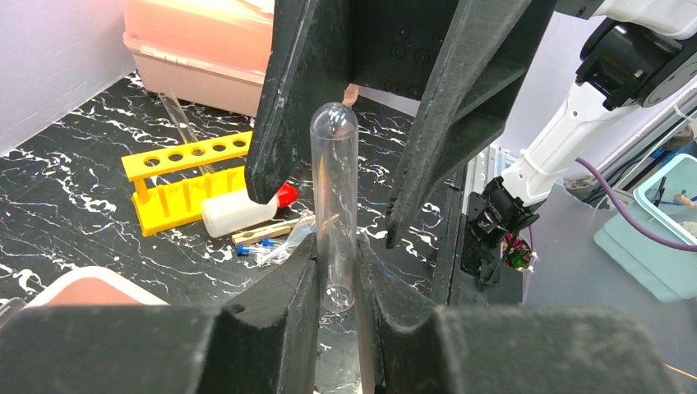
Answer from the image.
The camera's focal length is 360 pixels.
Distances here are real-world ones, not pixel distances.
The straight-line distance between point (x=159, y=268) and point (x=228, y=226) is 11 centimetres.
Measured in 3D, the distance from point (x=265, y=247) to point (x=330, y=292) is 45 centimetres.
The z-distance from the camera to point (x=224, y=142) is 55 centimetres.
